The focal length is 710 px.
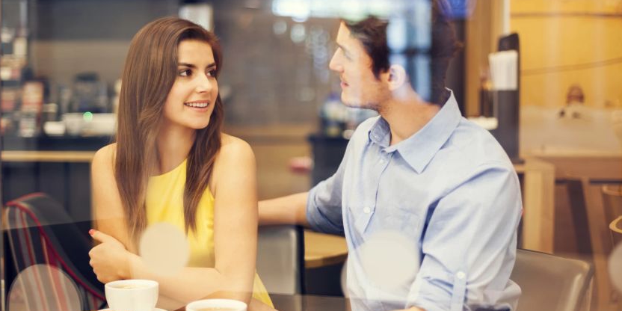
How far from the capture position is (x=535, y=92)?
6.98ft

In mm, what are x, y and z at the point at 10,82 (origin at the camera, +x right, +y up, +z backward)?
(-986, 240, -2325)

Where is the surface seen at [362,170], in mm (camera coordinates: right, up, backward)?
(109, -31, -1510)

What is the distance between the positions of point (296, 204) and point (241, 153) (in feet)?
0.70

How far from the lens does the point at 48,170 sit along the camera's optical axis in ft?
7.25

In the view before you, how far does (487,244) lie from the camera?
1.31m

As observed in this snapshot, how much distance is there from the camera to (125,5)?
5.75 m

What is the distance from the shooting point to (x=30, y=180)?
1992 mm

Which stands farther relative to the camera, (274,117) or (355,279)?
(274,117)

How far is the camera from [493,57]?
2342mm

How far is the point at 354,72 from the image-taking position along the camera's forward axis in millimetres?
1416

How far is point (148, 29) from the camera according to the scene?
1531 millimetres

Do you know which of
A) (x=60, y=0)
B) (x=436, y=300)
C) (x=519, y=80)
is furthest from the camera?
(x=60, y=0)

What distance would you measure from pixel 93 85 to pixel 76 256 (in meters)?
1.59

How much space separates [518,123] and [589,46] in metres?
0.28

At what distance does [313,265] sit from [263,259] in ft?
0.49

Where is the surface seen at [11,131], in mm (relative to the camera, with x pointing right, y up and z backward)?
(-893, 70, -2112)

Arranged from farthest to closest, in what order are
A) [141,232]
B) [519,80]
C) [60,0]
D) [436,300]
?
[60,0]
[519,80]
[141,232]
[436,300]

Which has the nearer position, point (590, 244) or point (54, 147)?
point (590, 244)

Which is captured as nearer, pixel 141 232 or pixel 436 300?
pixel 436 300

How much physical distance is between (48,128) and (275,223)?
1.15 m

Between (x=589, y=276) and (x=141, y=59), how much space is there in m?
1.03

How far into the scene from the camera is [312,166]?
201 cm
